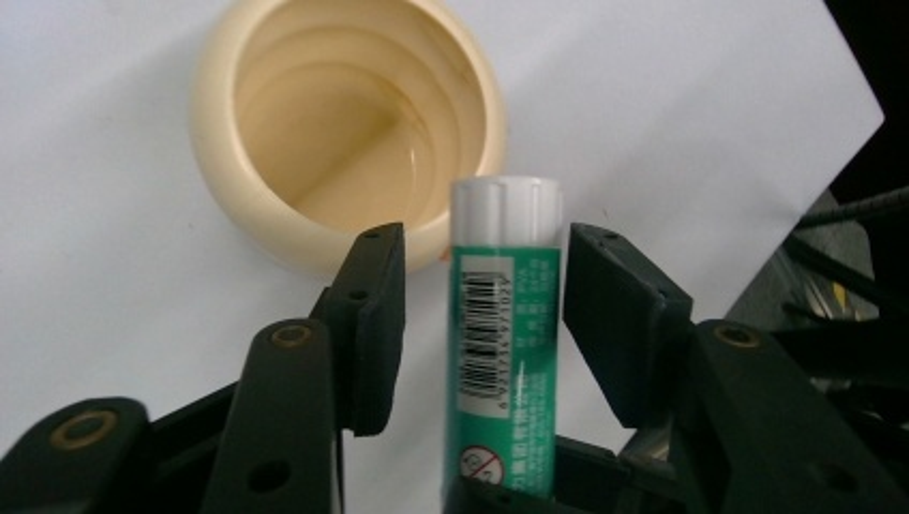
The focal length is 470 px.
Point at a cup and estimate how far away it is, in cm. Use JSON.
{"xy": [348, 108], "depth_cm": 23.0}
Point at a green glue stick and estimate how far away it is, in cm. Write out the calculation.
Pixel: (507, 208)
Edges: (448, 333), (555, 337)
Span in pixels = √((555 - 448)² + (337 - 333)²) = 107 px
True span ≈ 2.2 cm
Depth = focal length × true span / span in pixels = 470 × 2.2 / 107 = 9.7 cm
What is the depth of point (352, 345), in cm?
7.5
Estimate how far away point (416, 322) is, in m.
0.25
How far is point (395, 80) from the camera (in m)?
0.20
